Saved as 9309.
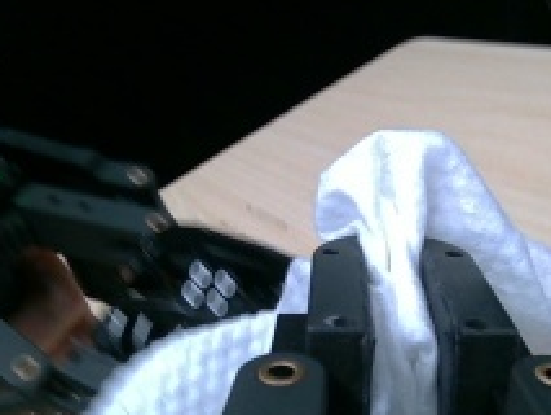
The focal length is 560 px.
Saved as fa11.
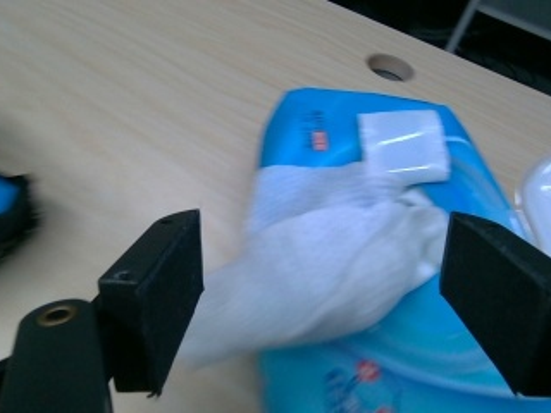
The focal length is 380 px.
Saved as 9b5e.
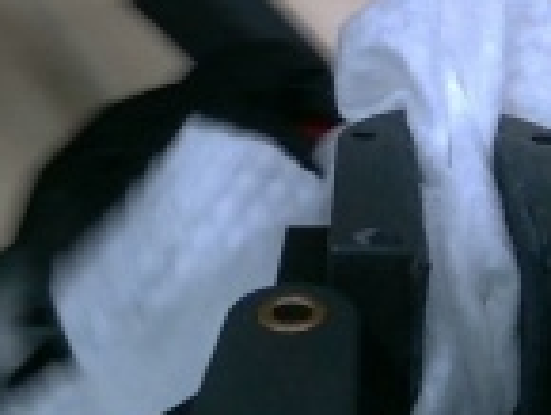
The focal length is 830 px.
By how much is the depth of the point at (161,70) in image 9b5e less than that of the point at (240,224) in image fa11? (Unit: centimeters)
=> 5.4 cm.
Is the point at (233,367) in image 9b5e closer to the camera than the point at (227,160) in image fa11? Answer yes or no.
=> Yes.
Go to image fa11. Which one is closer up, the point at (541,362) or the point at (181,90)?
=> The point at (541,362).
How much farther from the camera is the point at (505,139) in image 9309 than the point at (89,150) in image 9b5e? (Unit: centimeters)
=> 30.0 cm.
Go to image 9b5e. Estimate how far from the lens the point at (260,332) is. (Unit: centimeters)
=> 6.7 cm.
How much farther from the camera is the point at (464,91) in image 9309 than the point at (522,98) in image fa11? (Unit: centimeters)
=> 12.9 cm.
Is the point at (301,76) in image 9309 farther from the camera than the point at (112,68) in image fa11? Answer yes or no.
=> Yes.
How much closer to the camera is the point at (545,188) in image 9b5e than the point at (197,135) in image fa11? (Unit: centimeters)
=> 19.4 cm.
